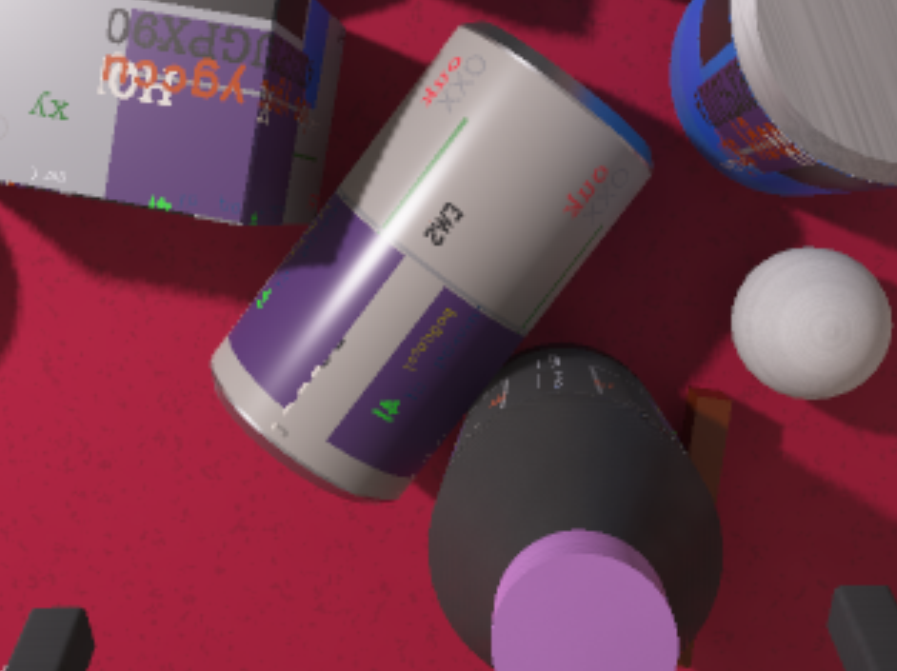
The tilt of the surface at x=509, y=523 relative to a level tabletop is 61°.
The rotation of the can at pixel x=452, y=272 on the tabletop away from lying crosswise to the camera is 53°.
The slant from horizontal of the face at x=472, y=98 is 28°.
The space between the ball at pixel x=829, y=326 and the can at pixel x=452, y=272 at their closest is 0.04 m.
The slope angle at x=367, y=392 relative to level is 15°.
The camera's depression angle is 82°.
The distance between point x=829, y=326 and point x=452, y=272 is 0.10 m.
